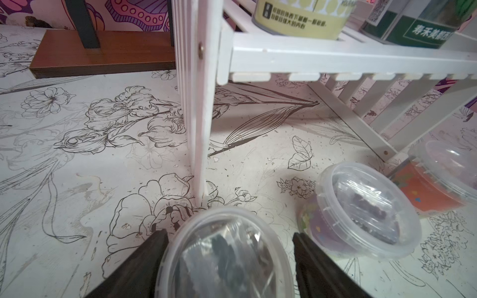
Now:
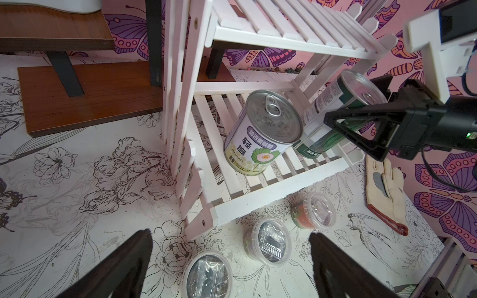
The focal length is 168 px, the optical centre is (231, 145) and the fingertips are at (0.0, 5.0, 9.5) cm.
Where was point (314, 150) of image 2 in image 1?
[434, 22]
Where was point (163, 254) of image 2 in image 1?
[154, 219]
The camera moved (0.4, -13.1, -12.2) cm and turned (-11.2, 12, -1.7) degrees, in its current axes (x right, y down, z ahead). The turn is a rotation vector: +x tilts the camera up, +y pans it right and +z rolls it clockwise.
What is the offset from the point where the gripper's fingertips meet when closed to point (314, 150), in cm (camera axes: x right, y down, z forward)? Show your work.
Match in image 1: (434, 22)
Lens distortion: small
With the camera's turn undone = (434, 22) rotated by (11.2, -12, 1.7) degrees = (390, 4)
Parallax in y = 4 - 150 = -146 px
Pixels from centre = 4 - 145 = -141 px
Depth = (focal length · move down - pixels from centre · move ahead) / parallax = (168 · (-13.1) - (-141) · (-12.2)) / (-146) = (-2200.8 - 1720.2) / (-146) = -3921 / (-146) = 26.9 cm
Right of the camera ≈ 13.4 cm
Down from the camera ≈ 0.7 cm
Offset = (right, down, depth) - fingertips = (13.4, 0.7, 26.9) - (0.0, 5.0, 9.5) = (13.4, -4.3, 17.4) cm
Between the fingers? no
